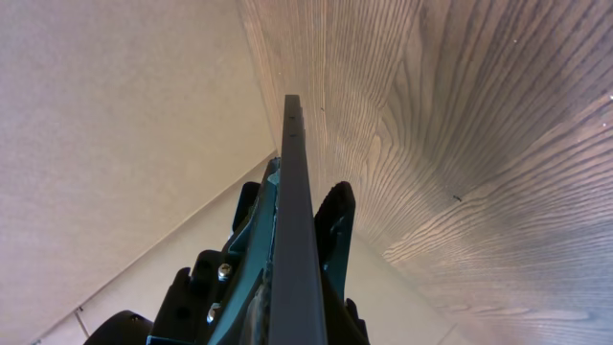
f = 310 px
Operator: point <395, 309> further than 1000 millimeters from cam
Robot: no
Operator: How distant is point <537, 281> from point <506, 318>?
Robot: 17.8 centimeters
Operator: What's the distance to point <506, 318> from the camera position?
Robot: 47.8 centimeters
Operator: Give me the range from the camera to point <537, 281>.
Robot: 34.5 centimeters
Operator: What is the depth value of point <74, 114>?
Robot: 37.2 centimeters
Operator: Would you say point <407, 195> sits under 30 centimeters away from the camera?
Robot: no
